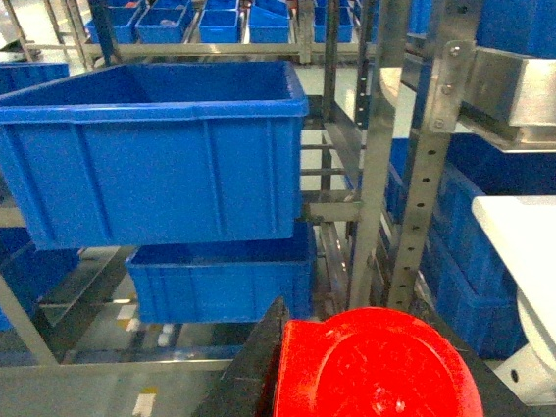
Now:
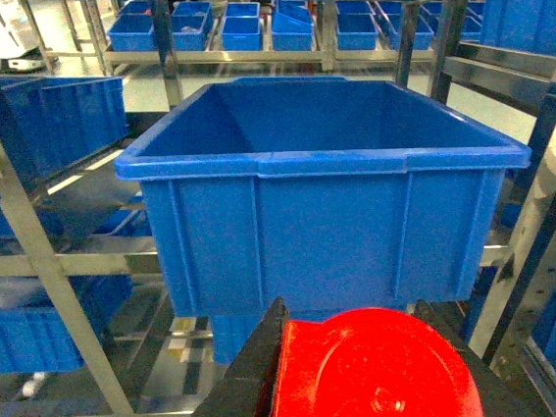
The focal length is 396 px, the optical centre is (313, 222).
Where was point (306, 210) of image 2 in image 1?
[125, 155]
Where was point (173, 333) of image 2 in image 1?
[114, 300]
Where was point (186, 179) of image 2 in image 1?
[16, 124]
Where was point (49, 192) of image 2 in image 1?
out of view
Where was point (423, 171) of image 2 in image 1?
[214, 119]
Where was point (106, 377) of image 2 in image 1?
[32, 331]
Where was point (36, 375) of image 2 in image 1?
out of view
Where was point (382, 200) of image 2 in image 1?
[190, 147]
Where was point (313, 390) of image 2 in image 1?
on the gripper
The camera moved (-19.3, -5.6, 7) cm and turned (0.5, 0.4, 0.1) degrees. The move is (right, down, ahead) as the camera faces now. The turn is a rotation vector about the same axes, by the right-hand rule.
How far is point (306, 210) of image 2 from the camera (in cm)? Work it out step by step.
Same point in image 1: (125, 155)
Lens distortion: small
With the camera's turn undone = (125, 155) rotated by (-0.5, -0.4, -0.1) degrees = (122, 159)
Parallax in x = 122 - 306 = -184 px
Pixels from centre = 122 - 313 = -191 px
Depth = (focal length * move right - pixels from centre * move ahead) / parallax = (396 * (-19.3) - (-191) * 7) / (-184) = (-7642.8 - (-1337)) / (-184) = -6305.8 / (-184) = 34.3 cm
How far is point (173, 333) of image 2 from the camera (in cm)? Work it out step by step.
Same point in image 1: (114, 300)
Lens distortion: small
With the camera's turn undone = (114, 300) rotated by (-0.5, -0.4, -0.1) degrees = (110, 304)
Parallax in x = 110 - 173 = -63 px
Pixels from centre = 110 - 313 = -203 px
Depth = (focal length * move right - pixels from centre * move ahead) / parallax = (396 * (-19.3) - (-203) * 7) / (-63) = (-7642.8 - (-1421)) / (-63) = -6221.8 / (-63) = 98.8 cm
